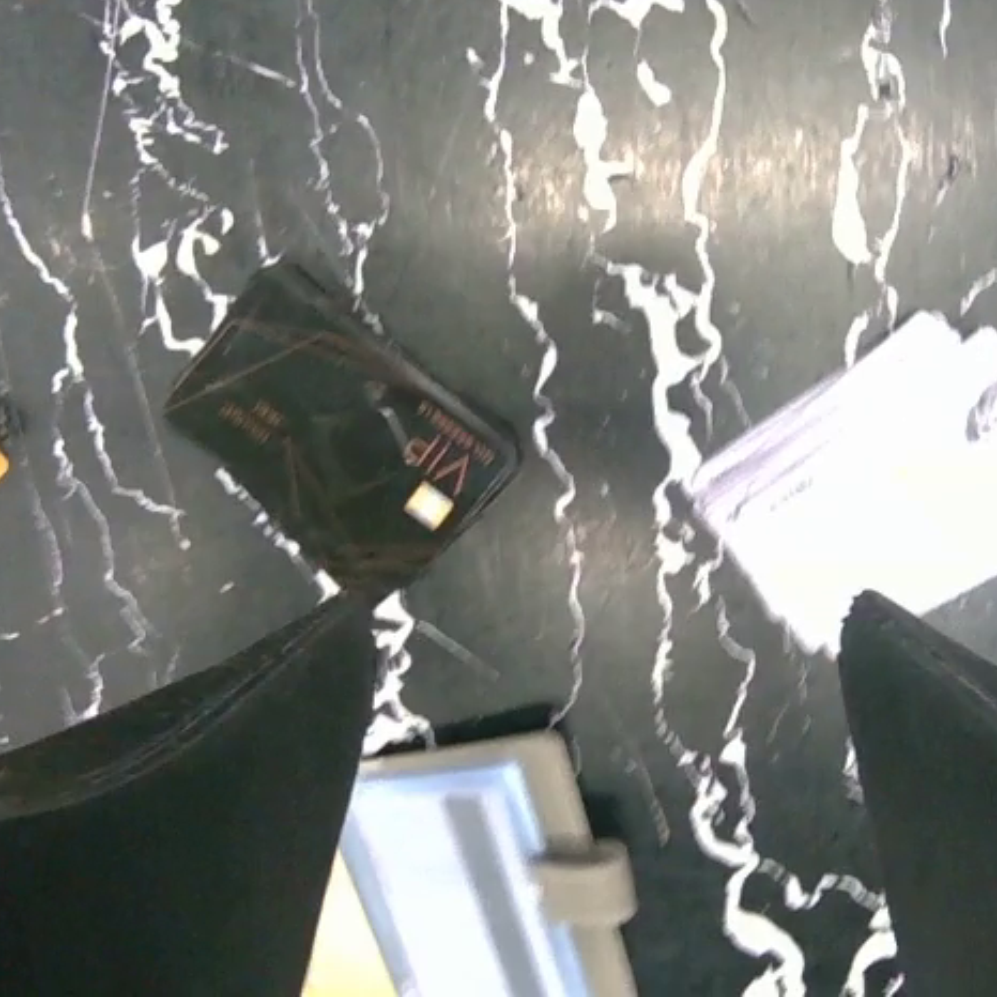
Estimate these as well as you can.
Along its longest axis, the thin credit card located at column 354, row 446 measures 9 cm.
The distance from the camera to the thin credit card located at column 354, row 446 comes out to 26 cm.
